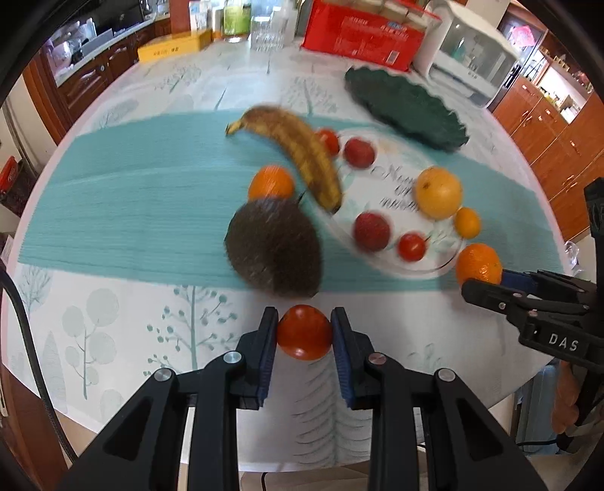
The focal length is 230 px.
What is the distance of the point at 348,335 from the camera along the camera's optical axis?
3.38 inches

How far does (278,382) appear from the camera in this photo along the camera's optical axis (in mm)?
146

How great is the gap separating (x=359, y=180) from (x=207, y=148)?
0.544 feet

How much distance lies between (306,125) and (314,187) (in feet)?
0.196

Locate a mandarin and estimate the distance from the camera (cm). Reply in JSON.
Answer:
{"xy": [478, 262], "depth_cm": 13.8}

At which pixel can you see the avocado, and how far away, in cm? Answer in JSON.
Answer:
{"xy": [275, 247], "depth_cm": 12.4}

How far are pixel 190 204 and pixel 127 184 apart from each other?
3.50 inches

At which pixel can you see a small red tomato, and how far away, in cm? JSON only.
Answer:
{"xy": [304, 332], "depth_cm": 10.1}

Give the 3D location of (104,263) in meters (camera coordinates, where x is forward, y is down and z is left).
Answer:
(0.154, 0.007, 0.177)

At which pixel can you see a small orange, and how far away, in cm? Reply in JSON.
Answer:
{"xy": [271, 183], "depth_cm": 16.8}

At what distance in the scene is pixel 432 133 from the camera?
0.964 ft

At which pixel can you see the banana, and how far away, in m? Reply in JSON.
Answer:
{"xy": [298, 150], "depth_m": 0.186}

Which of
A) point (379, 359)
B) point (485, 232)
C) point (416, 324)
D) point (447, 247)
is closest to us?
point (379, 359)

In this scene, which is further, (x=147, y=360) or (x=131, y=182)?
(x=131, y=182)

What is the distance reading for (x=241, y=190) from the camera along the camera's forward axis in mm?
202

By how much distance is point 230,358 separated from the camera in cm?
7.2

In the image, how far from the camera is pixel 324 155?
0.181 meters

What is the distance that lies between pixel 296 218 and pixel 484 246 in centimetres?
15.3

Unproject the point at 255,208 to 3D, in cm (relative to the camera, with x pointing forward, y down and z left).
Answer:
(13.2, -2.8, 2.6)

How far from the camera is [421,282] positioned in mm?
192

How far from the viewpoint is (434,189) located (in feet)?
0.616

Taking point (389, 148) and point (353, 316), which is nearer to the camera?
point (353, 316)

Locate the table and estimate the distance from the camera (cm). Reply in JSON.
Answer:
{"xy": [113, 321], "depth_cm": 13.9}
